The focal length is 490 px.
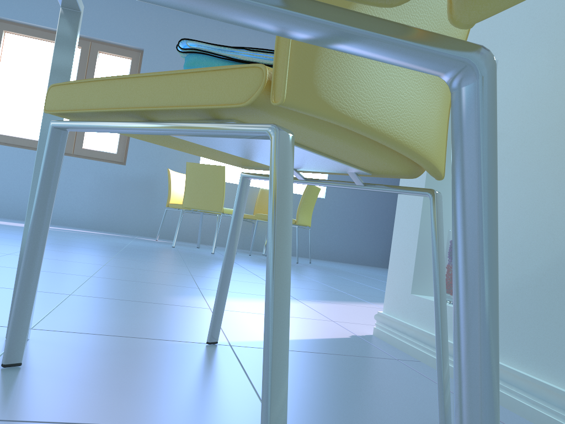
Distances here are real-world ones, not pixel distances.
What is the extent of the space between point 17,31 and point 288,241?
221 inches

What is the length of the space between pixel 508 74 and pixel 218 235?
4634 mm

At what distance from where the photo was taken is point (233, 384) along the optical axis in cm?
71

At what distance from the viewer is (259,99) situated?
16.9 inches

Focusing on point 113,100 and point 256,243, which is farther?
point 256,243

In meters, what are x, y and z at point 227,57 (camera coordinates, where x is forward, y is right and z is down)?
(0.57, -0.06, -0.18)

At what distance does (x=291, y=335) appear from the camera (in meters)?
1.11

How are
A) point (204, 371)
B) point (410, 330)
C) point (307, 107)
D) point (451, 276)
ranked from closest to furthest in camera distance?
1. point (307, 107)
2. point (204, 371)
3. point (451, 276)
4. point (410, 330)

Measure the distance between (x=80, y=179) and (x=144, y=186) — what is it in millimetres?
633

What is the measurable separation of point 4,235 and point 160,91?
269cm

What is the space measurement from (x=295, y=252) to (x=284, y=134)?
5213 mm

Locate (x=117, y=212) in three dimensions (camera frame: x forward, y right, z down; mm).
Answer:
(5126, -1731, 3)

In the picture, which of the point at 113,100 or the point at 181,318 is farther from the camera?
the point at 181,318

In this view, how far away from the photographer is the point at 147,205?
5.20 metres

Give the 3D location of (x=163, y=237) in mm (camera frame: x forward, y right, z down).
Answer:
(5237, -1279, 269)

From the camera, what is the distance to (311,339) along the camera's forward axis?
1.10 metres

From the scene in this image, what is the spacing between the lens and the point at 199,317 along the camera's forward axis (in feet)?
3.83

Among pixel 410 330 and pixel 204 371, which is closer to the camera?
pixel 204 371

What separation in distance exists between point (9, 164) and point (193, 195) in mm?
2235

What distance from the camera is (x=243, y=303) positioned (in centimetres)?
149

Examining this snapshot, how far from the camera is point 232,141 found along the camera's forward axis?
0.61 m

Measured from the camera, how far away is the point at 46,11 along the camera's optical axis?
16.3 ft

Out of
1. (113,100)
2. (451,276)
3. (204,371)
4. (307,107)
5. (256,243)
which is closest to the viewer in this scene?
(307,107)
